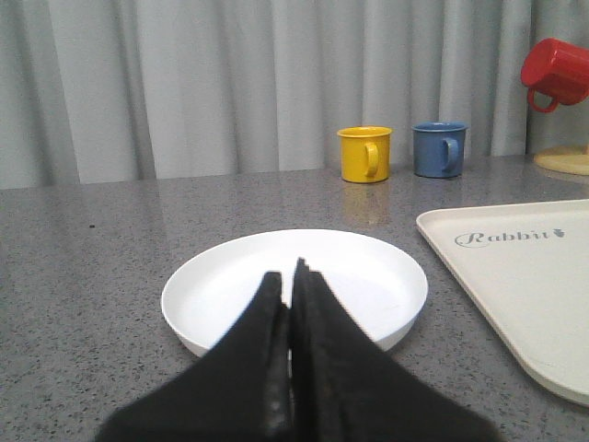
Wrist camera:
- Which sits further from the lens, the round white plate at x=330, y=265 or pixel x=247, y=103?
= pixel x=247, y=103
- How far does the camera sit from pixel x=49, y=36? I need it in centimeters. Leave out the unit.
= 66.4
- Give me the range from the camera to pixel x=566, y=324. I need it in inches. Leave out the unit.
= 10.9
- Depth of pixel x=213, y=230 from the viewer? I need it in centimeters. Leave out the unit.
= 48.8
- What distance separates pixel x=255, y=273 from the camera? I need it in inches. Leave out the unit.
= 14.8
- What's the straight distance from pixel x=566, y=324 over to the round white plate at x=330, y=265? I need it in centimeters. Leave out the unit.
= 17.3
